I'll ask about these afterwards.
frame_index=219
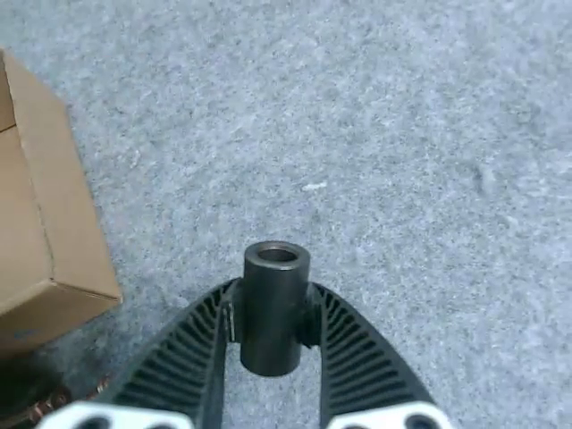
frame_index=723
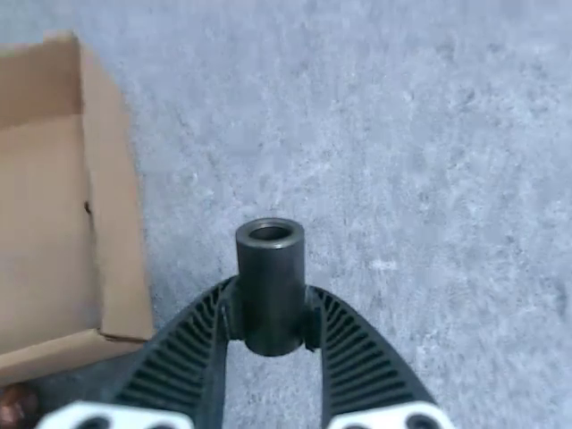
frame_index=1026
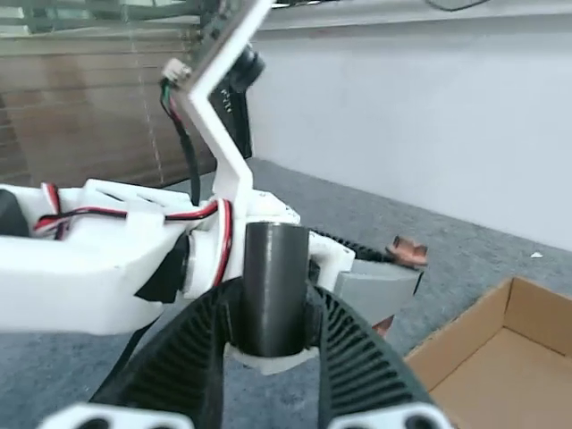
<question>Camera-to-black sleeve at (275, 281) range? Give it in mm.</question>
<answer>113 mm.</answer>
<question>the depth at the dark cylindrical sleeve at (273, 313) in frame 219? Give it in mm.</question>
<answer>117 mm.</answer>
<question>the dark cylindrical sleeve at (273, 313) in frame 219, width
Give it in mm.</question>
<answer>17 mm.</answer>
